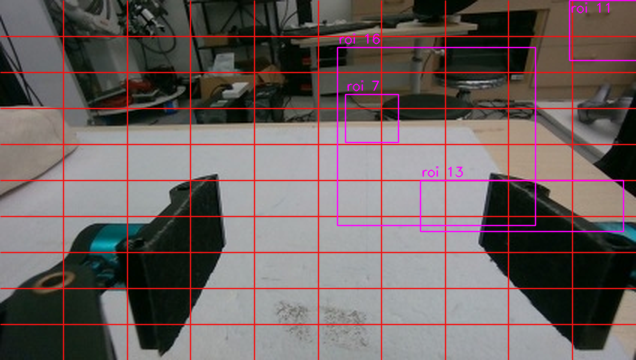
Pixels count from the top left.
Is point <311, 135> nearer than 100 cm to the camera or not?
yep
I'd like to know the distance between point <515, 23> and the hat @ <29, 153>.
about 277.1 cm
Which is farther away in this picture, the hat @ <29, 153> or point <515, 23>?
point <515, 23>
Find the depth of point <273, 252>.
about 23.5 cm
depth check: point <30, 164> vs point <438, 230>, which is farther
point <30, 164>
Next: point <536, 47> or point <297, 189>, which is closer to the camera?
point <297, 189>
